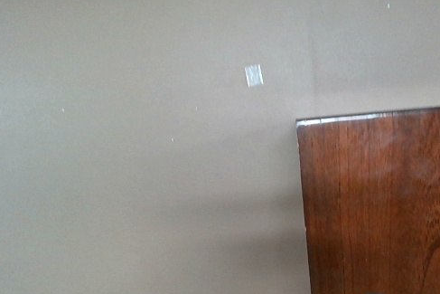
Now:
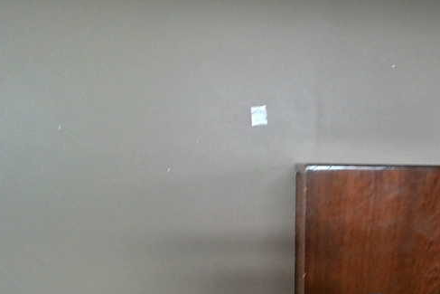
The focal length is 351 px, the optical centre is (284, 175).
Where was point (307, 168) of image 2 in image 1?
[298, 124]
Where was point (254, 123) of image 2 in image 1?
[250, 84]
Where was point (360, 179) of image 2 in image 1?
[352, 129]
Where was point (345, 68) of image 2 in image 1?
[338, 14]
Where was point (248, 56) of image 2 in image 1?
[236, 14]
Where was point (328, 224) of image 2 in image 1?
[324, 178]
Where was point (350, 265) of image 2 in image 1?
[349, 215]
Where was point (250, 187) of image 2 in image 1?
[254, 149]
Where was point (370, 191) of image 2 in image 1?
[364, 140]
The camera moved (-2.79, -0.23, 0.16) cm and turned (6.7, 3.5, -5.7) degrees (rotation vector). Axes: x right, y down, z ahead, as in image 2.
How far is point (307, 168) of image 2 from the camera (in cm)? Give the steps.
Match in image 1: (298, 124)
Lens distortion: small
With the camera's turn undone = (298, 124) rotated by (-6.7, -3.5, 5.7) degrees = (279, 166)
Shift in x = 279 - 307 = -28 px
Pixels from centre = 279 - 284 = -5 px
Depth = (focal length · move right - pixels from centre · move ahead) / shift = (351 · (-2.79) - (-5) · 0.16) / (-28) = (-979.29 - (-0.8)) / (-28) = -978.49 / (-28) = 34.9 cm
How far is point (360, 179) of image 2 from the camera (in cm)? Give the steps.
Match in image 1: (352, 129)
Lens distortion: small
With the camera's turn undone = (352, 129) rotated by (-6.7, -3.5, 5.7) degrees = (332, 176)
Shift in x = 332 - 360 = -28 px
Pixels from centre = 332 - 284 = 48 px
Depth = (focal length · move right - pixels from centre · move ahead) / shift = (351 · (-2.79) - 48 · 0.16) / (-28) = (-979.29 - 7.68) / (-28) = -986.97 / (-28) = 35.2 cm
